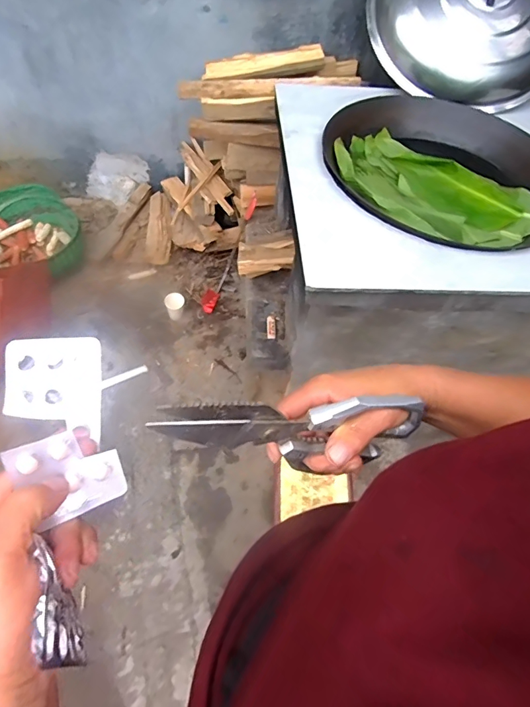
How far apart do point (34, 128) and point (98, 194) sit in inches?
14.63

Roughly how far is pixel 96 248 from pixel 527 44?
62.63 inches

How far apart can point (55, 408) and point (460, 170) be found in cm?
119.8

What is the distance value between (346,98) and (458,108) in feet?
1.05

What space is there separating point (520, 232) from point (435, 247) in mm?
289

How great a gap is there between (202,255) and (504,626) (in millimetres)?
1684

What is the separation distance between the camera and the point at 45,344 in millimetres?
266

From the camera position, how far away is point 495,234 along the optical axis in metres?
1.00

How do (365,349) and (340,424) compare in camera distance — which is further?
(365,349)

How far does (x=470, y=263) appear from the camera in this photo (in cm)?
86.5

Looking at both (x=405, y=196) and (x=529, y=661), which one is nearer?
(x=529, y=661)

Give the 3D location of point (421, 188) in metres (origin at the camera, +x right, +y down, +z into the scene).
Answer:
(0.401, -0.427, 1.064)

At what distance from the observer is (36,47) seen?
1.29m

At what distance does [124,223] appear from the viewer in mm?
1702

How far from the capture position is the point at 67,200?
1.77m

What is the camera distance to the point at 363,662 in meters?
0.19

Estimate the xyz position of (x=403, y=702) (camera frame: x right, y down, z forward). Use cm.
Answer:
(5.0, 12.4, 17.9)

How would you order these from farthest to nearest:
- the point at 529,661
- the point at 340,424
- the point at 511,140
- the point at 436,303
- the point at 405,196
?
the point at 511,140 > the point at 405,196 > the point at 436,303 > the point at 340,424 > the point at 529,661

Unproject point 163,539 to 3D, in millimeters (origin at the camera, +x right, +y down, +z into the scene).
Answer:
(-284, 501, 1269)

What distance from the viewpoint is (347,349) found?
1099mm

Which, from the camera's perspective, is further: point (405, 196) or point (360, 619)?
point (405, 196)

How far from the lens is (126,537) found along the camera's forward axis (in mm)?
1252

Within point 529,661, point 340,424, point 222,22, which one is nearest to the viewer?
point 529,661
